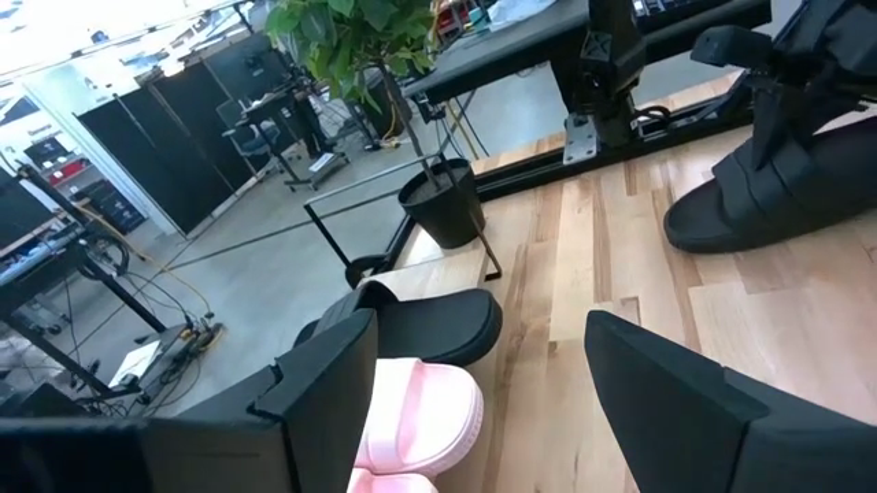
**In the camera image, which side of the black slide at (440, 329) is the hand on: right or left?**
right

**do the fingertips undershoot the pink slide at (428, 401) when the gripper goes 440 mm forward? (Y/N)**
N

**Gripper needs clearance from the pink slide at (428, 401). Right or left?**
right

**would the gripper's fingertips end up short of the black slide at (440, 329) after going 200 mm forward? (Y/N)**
Y

